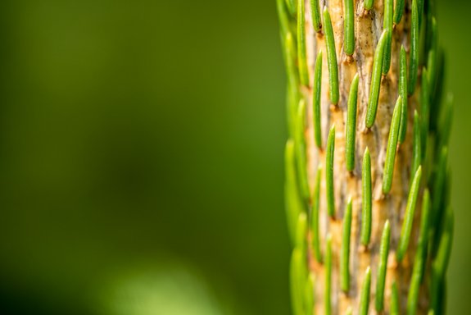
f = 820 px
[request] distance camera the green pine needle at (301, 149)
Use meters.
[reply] approx. 0.098 meters
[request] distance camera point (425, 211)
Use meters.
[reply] approx. 0.095 meters
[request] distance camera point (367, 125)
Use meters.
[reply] approx. 0.091 meters
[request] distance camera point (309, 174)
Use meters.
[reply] approx. 0.099 meters
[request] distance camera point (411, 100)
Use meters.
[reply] approx. 0.093 meters
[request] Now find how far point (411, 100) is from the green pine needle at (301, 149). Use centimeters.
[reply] approx. 1.4 centimeters
